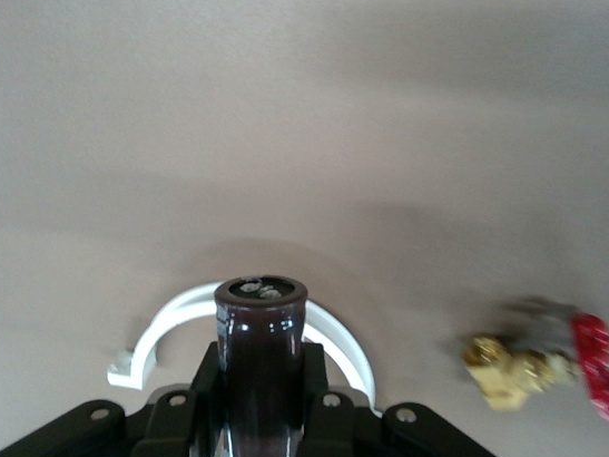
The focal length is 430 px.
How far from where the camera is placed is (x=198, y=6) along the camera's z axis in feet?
0.679

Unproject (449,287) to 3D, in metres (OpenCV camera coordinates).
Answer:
(0.083, 0.034, 0.252)

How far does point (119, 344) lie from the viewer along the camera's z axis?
31.4cm

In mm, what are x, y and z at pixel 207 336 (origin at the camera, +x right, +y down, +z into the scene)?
(-67, 74, 298)

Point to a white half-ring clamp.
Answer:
[156,327]

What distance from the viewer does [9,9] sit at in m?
0.221

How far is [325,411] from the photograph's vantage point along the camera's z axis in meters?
0.114

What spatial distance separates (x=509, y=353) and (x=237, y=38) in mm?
226

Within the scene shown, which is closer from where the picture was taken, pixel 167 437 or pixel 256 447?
pixel 167 437

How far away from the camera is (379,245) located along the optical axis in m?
0.248

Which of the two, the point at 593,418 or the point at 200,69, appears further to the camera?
the point at 593,418

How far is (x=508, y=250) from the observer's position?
237 mm

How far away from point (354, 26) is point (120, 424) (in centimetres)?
18.6

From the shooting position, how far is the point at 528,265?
0.783 ft

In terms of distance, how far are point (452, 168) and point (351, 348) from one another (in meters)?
0.122

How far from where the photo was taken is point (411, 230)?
0.241m

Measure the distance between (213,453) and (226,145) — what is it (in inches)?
6.11

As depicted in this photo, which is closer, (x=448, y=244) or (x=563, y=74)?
(x=563, y=74)
